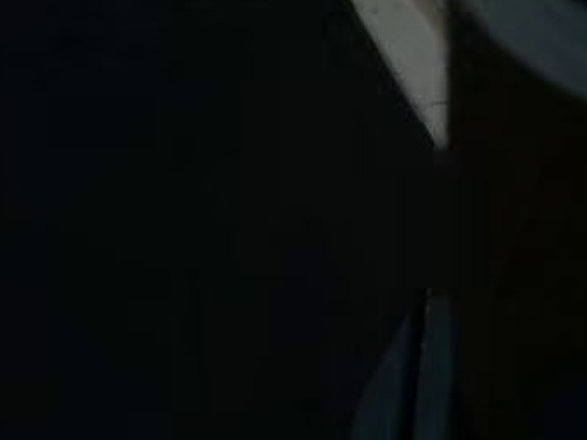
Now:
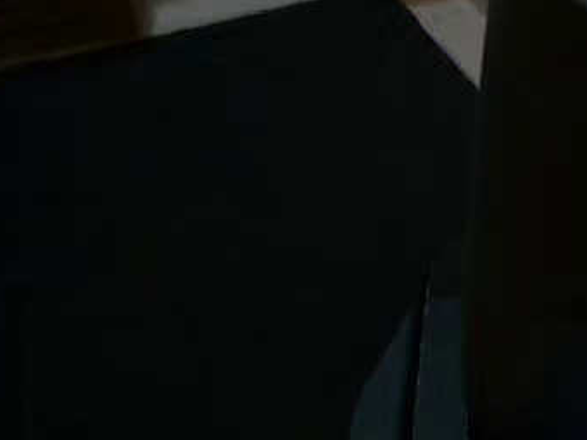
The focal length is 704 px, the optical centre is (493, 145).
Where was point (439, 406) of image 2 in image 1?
on the gripper
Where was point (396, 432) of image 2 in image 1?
on the gripper
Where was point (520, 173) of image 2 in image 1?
on the gripper
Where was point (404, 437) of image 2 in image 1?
on the gripper
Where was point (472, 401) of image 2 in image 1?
on the gripper
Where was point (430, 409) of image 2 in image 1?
on the gripper
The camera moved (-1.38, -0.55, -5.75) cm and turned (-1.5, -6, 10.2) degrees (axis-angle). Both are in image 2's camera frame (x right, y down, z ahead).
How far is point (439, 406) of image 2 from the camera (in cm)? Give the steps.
In image 1: it moves with the camera, so can't triangulate
Estimated depth ≈ 6.9 cm
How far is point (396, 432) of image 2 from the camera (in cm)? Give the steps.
In image 1: it moves with the camera, so can't triangulate
Estimated depth ≈ 6.7 cm
